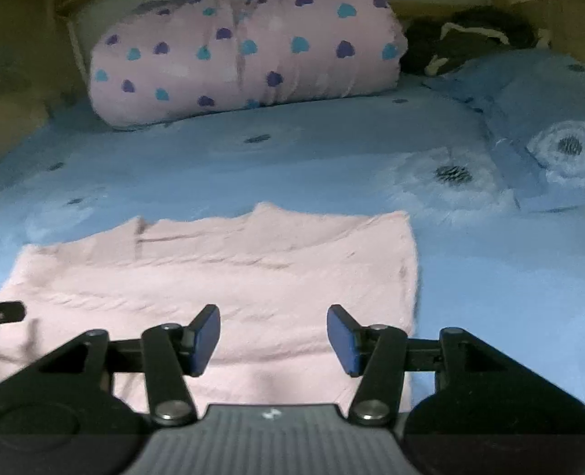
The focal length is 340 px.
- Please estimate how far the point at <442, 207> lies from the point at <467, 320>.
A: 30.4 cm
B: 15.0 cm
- B: 15.0 cm
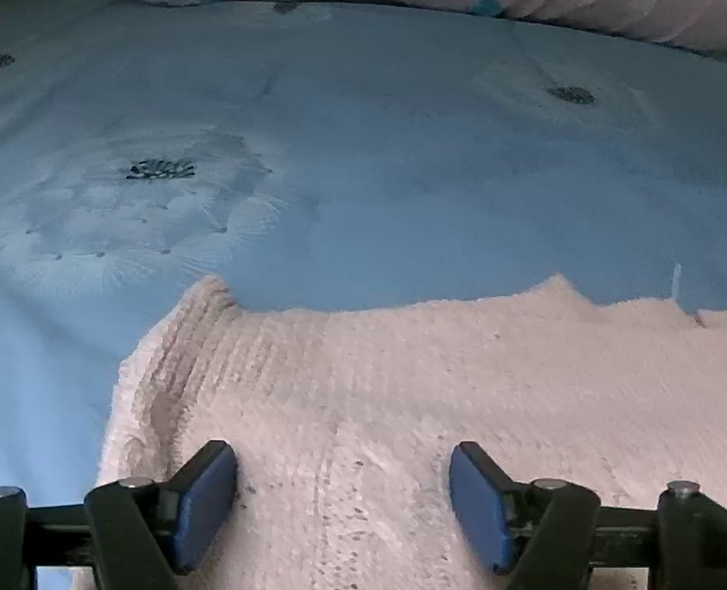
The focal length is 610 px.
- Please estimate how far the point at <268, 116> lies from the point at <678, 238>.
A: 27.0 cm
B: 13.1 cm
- A: 27.0 cm
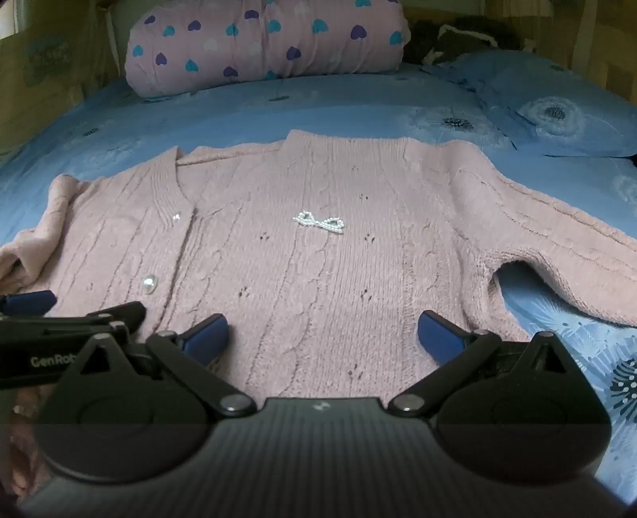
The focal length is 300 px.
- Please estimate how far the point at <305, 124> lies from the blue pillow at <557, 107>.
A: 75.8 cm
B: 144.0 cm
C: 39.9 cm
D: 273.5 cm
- C: 39.9 cm
